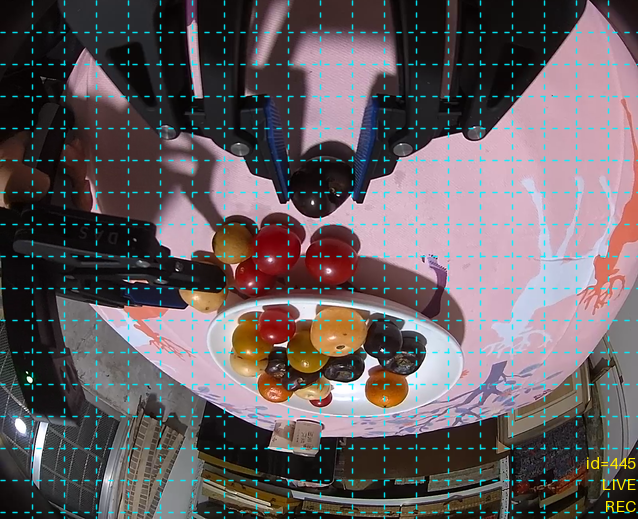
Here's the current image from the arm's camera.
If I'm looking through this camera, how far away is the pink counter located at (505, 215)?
12 cm
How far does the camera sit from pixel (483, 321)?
19 cm
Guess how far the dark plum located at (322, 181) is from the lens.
11 cm
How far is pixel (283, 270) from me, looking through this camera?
15 cm
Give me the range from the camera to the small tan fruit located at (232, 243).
14 cm
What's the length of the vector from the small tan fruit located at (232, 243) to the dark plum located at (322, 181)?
7 cm
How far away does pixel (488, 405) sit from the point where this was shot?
35 cm
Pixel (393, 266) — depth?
16 cm
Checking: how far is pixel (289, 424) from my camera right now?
51 cm
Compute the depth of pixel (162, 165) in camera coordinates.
13 cm
